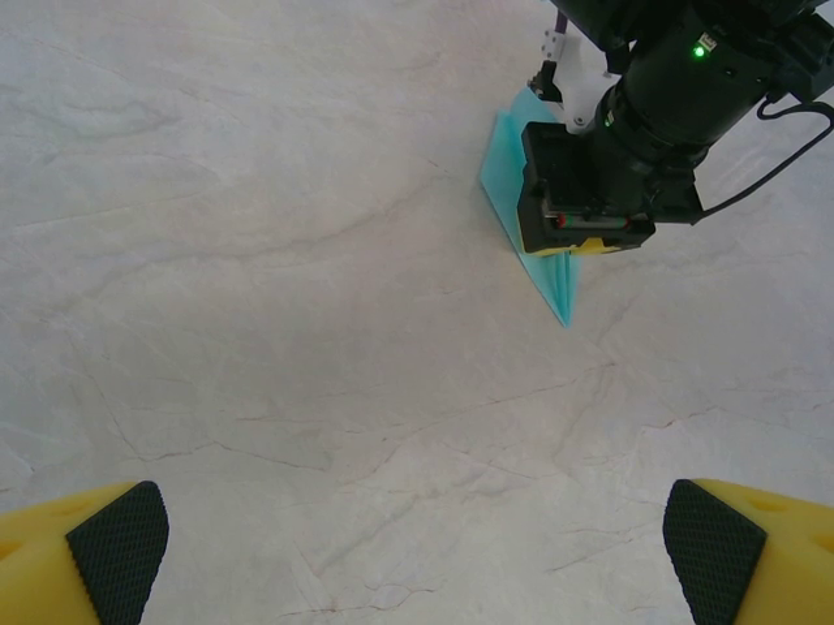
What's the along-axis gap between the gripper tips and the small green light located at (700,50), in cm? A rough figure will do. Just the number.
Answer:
16
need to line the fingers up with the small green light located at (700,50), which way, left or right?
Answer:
right
